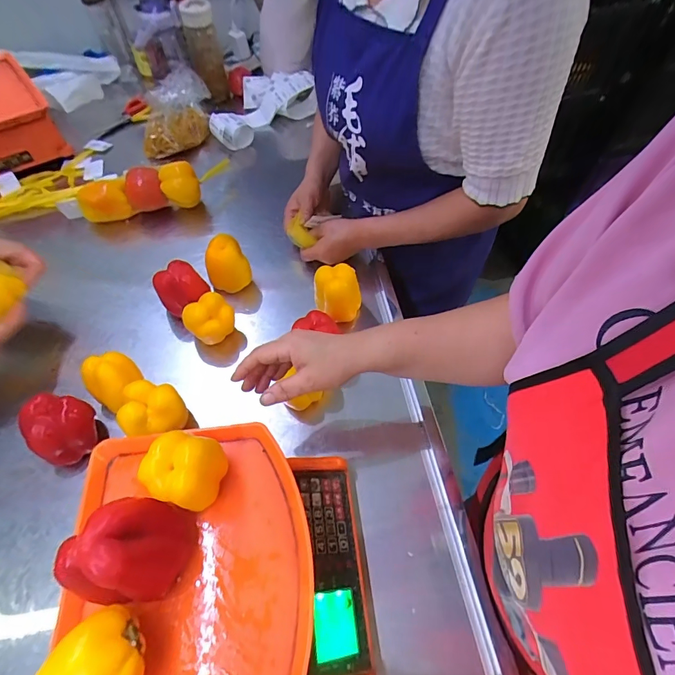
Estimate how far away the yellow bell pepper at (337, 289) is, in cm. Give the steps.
Endpoints: (339, 263), (339, 324)
Actual size ≈ 9.7 cm
Apparent size = 324 - 263 = 61 px
Focal length ≈ 390 px
Depth = focal length · actual size / apparent size = 390 · 9.7 / 61 = 62.0 cm
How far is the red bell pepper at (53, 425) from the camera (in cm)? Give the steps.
Endpoints: (19, 429), (98, 429)
Actual size ≈ 10.3 cm
Apparent size = 98 - 19 = 79 px
Depth = focal length · actual size / apparent size = 390 · 10.3 / 79 = 50.8 cm
